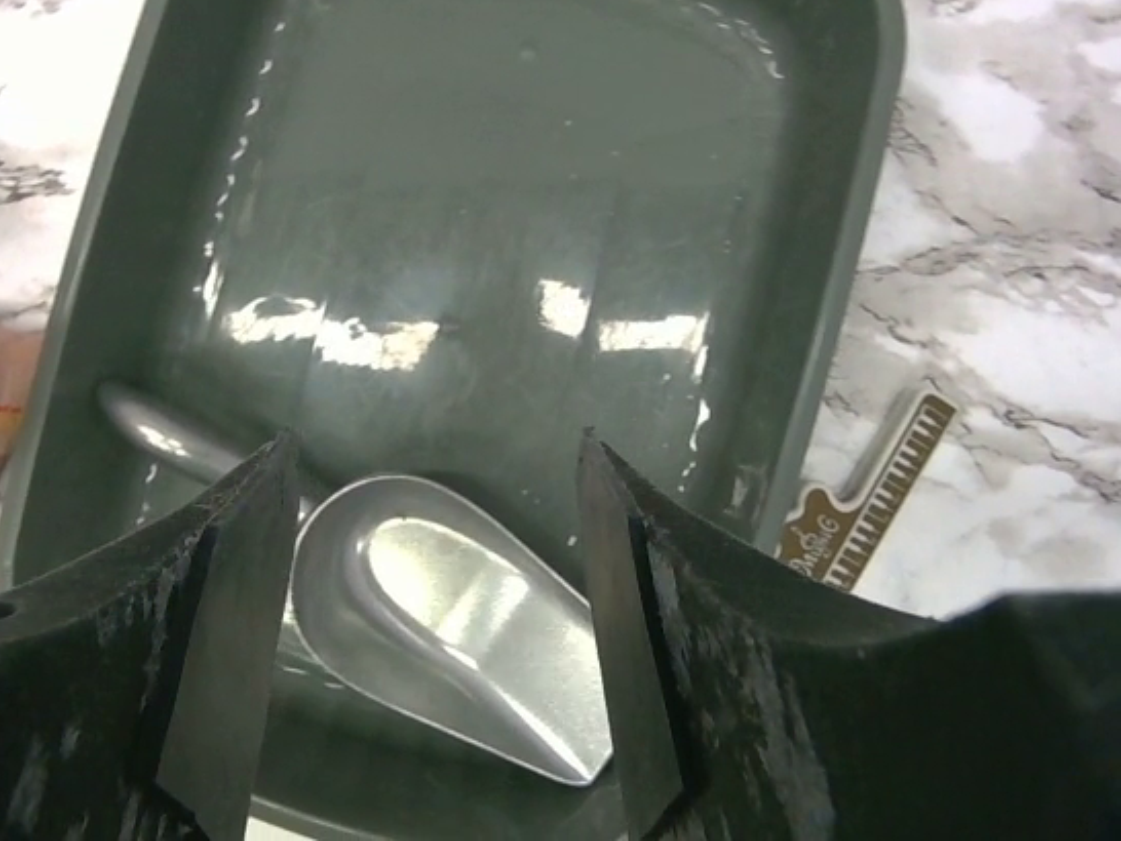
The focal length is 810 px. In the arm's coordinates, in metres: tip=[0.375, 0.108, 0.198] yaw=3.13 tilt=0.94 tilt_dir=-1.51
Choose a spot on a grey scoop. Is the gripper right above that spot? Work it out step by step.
Grey scoop: at (419, 604)
Going straight down, the gripper lands at: (500, 431)
Error right in the picture ≈ -0.034 m
Error up in the picture ≈ -0.070 m
Picture right, in the arm's axes = (cos(yaw), sin(yaw)) = (cos(3.13), sin(3.13)) = (-1.000, 0.012)
Picture up, in the arm's axes = (-sin(yaw), cos(yaw)) = (-0.012, -1.000)
Move = error right · picture right + error up · picture up = -0.034 · (-1.000, 0.012) + (-0.070) · (-0.012, -1.000) = (0.035, 0.070) m
Target = tip + move = (0.375, 0.108) + (0.035, 0.070) = (0.410, 0.178) m
Distance to move = √(0.035² + 0.070²) = 0.078 m
Lined up (within 0.02 m)? 0.078 ≥ 0.02, so no
